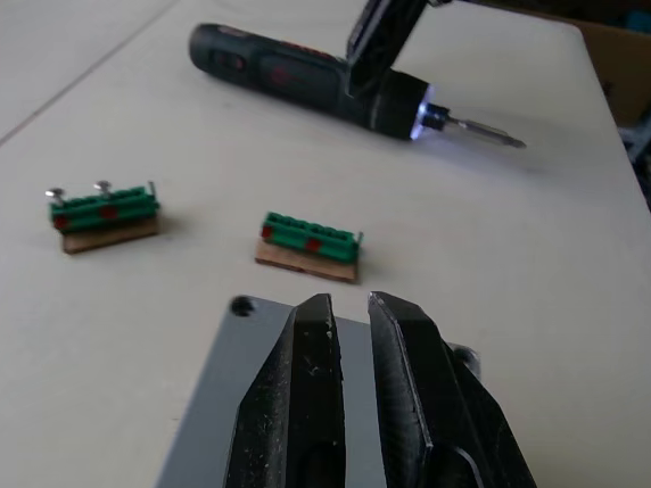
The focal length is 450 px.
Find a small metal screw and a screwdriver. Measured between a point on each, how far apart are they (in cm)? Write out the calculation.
Small metal screw: at (56, 193), depth: about 20.5 cm
Screwdriver: at (306, 76), depth: about 28.8 cm
Gap across the image: about 14.6 cm
Depth gap = 28.8 - 20.5 = 8.3 cm
Total distance = sqrt(gap across the image^2 + depth gap^2) = sqrt(14.6^2 + 8.3^2) = 16.8 cm
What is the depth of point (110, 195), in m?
0.214
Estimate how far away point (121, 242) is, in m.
0.220
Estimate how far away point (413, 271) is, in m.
0.228
